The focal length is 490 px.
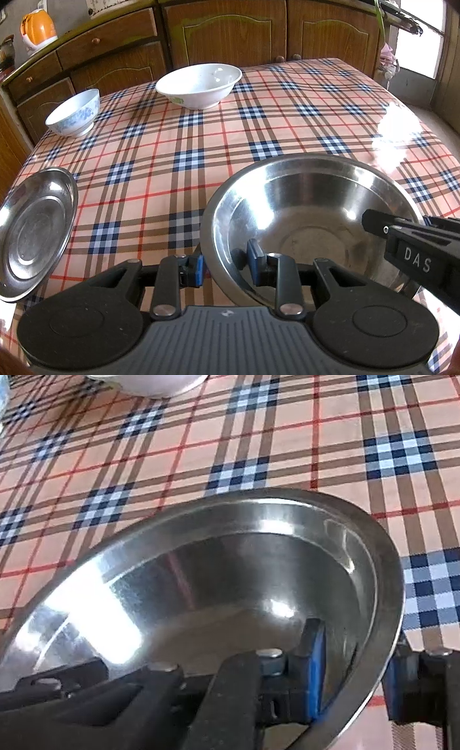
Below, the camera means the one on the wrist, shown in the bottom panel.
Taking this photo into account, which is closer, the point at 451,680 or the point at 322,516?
the point at 451,680

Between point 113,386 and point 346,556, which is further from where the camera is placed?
point 113,386

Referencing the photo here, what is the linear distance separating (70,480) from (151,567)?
202 mm

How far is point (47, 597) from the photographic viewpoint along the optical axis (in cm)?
20.0

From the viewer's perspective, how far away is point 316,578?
181 mm

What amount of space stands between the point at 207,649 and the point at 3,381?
0.43 m

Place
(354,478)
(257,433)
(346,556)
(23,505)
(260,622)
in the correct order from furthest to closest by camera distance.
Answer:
(23,505)
(257,433)
(354,478)
(260,622)
(346,556)

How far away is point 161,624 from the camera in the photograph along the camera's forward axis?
21.0cm

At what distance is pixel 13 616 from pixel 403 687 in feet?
0.89

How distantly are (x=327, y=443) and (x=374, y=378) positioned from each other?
81mm

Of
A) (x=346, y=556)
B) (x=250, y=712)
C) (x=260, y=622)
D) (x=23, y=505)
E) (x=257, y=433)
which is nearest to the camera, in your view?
(x=250, y=712)

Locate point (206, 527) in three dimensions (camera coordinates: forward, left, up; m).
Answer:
(0.206, 0.010, 0.015)

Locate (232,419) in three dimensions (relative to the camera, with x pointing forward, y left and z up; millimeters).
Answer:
(351, 0, 104)

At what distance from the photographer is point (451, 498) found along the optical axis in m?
0.23

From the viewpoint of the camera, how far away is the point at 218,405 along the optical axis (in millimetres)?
373

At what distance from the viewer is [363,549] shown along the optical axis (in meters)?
0.15

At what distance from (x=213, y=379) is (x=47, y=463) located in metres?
0.17

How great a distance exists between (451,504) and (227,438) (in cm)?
16.9

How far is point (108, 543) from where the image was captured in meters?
0.21

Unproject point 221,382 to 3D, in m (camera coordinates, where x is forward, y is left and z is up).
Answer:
(0.399, 0.012, 0.152)

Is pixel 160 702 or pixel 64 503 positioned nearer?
pixel 160 702

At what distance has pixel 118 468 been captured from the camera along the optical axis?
36.2 centimetres

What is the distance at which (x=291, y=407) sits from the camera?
338 mm
